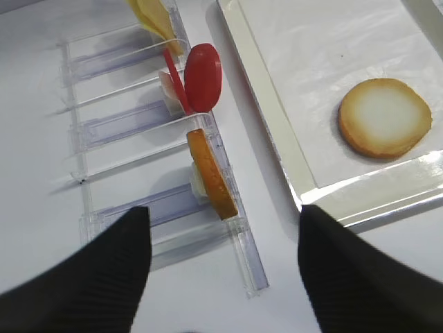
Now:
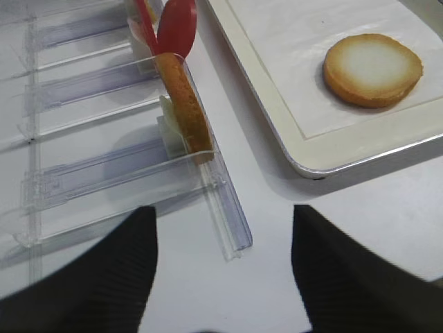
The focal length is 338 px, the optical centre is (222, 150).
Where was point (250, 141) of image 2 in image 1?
[269, 187]
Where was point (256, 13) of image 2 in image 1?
[277, 43]
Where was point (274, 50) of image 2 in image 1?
[293, 89]
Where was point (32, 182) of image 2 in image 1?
[88, 221]
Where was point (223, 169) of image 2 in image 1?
[246, 215]
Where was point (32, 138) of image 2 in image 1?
[83, 179]
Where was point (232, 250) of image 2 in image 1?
[253, 289]
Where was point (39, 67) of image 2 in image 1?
[78, 102]
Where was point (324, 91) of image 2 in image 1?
[338, 138]
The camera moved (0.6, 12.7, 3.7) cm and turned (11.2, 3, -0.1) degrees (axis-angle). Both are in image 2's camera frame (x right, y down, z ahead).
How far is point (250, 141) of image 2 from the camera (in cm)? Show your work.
In image 1: (269, 187)
Lens distortion: small
Without the rotation = (269, 187) rotated by (-11.2, -3, 0.1) degrees = (252, 256)
Parallax in y = 256 - 141 = 115 px
Pixels from centre = 256 - 150 = 106 px
Depth = (focal length × move down - pixels from centre × move ahead) / parallax = (338 × 12.7 - 106 × 3.7) / 115 = (4292.6 - 392.2) / 115 = 3900.4 / 115 = 33.9 cm
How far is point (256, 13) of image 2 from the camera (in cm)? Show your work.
In image 1: (277, 43)
Lens distortion: small
Without the rotation = (277, 43) rotated by (-11.2, -3, 0.1) degrees = (257, 113)
Parallax in y = 113 - 13 = 100 px
Pixels from centre = 113 - 150 = -37 px
Depth = (focal length × move down - pixels from centre × move ahead) / parallax = (338 × 12.7 - (-37) × 3.7) / 100 = (4292.6 - (-136.9)) / 100 = 4429.5 / 100 = 44.3 cm
